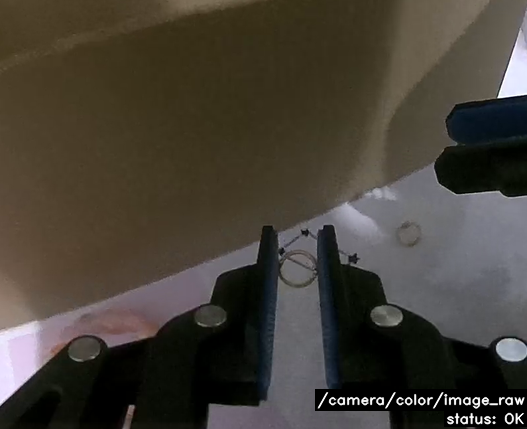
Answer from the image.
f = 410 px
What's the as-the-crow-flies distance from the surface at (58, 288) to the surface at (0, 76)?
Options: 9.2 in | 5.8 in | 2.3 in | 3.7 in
3.7 in
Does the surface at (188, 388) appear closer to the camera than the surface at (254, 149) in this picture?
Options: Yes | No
Yes
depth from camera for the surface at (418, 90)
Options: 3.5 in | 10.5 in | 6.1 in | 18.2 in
6.1 in
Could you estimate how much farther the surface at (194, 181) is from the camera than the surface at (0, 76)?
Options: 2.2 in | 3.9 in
2.2 in
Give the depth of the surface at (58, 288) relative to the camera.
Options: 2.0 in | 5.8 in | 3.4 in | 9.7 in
5.8 in
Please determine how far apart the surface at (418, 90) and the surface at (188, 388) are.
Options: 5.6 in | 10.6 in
5.6 in
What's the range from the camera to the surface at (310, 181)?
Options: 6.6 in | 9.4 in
6.6 in
